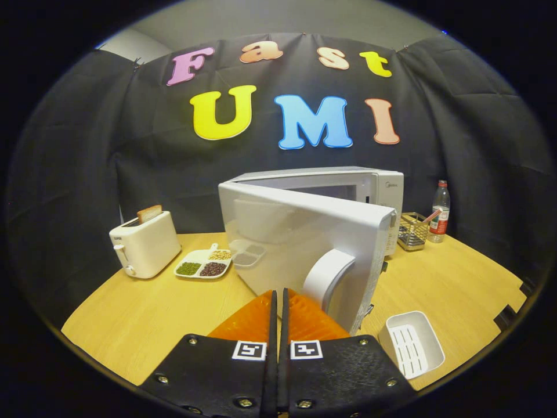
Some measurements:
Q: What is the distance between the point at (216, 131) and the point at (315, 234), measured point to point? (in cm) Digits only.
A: 78
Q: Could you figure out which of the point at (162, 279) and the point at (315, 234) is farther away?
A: point at (162, 279)
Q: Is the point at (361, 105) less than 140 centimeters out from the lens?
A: yes
